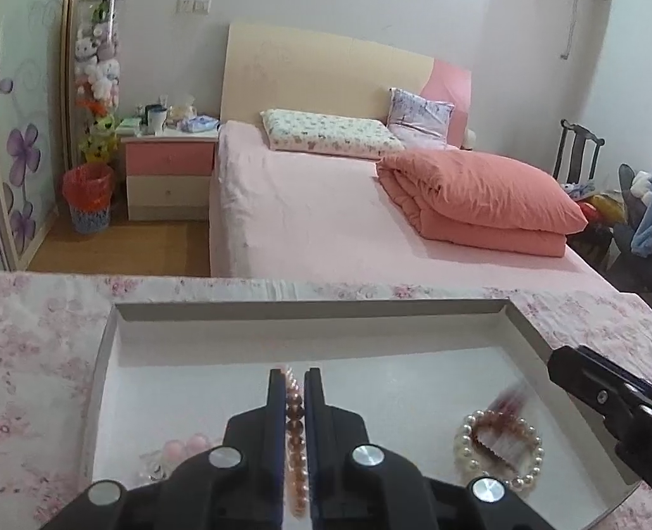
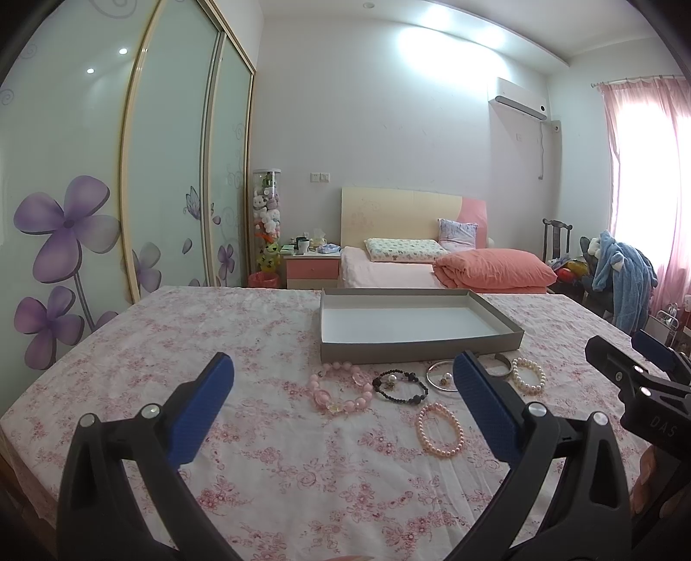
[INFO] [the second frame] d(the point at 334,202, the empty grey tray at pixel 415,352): 7.2 ft
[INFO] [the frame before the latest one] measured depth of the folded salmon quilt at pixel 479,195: 3.7 ft
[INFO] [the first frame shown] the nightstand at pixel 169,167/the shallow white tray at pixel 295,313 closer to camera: The shallow white tray
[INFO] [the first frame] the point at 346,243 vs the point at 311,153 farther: The point at 311,153
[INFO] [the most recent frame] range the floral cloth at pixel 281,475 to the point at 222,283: 6.1 ft
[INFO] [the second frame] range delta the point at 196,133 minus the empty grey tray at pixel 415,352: 2.9 ft
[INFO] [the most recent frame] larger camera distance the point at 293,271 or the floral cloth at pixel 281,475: The point at 293,271
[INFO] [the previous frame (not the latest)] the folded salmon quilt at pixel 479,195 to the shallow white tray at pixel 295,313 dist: 3.4 ft
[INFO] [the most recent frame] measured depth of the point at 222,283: 5.9 ft
